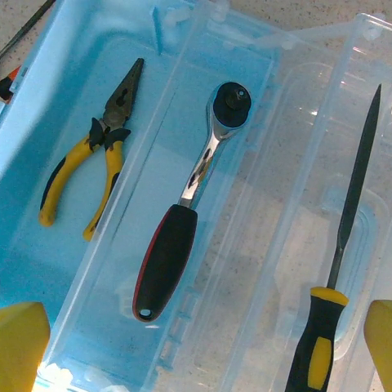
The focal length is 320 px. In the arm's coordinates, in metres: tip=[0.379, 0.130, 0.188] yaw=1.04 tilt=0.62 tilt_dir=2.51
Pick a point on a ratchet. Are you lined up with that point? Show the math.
Ratchet: pixel (188, 225)
Where the gripper would land if lowered vertically: (191, 274)
Gap right in the image ≈ -0.004 m
Gap up in the image ≈ 0.034 m
Image right, in the arm's axes = (cos(yaw), sin(yaw)) = (cos(1.04), sin(1.04)) = (0.506, 0.862)
Image up, in the arm's axes = (-sin(yaw), cos(yaw)) = (-0.862, 0.506)
Move = gap right × image right + gap up × image up = -0.004 × (0.506, 0.862) + 0.034 × (-0.862, 0.506) = (-0.031, 0.014) m
Goal = tip + move = (0.379, 0.130) + (-0.031, 0.014) = (0.348, 0.144) m
Length of the move = √((-0.031)² + 0.014²) = 0.034 m
Lined up (within 0.02 m)? 0.034 ≥ 0.02, so no
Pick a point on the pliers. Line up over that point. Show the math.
Pliers: pixel (113, 160)
Where the gripper would land if lowered vertically: (191, 274)
Gap right in the image ≈ -0.064 m
Gap up in the image ≈ 0.093 m
Image right, in the arm's axes = (cos(yaw), sin(yaw)) = (cos(1.04), sin(1.04)) = (0.506, 0.862)
Image up, in the arm's axes = (-sin(yaw), cos(yaw)) = (-0.862, 0.506)
Move = gap right × image right + gap up × image up = -0.064 × (0.506, 0.862) + 0.093 × (-0.862, 0.506) = (-0.113, -0.008) m
Goal = tip + move = (0.379, 0.130) + (-0.113, -0.008) = (0.266, 0.122) m
Length of the move = √((-0.113)² + (-0.008)²) = 0.113 m
Lined up before the move (within 0.02 m)? 0.113 ≥ 0.02, so no
